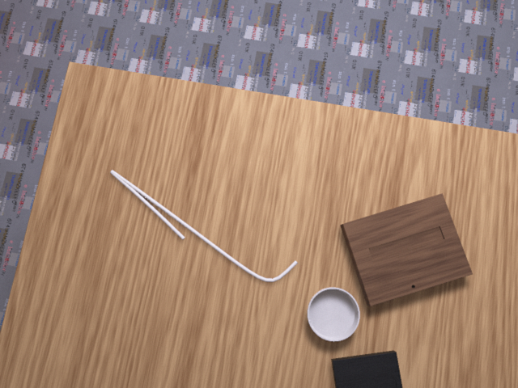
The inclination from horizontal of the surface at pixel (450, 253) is 0 deg.
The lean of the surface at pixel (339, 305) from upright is 90 deg.
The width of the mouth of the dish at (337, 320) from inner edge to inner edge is 7.5 centimeters.
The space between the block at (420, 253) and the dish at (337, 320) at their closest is 1.7 centimeters.
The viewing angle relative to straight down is 9 deg.
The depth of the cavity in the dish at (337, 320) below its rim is 1.9 centimeters.
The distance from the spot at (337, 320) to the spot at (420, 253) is 16.4 centimeters.
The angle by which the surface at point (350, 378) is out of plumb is 90 deg.
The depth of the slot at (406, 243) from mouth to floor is 0.4 centimeters.
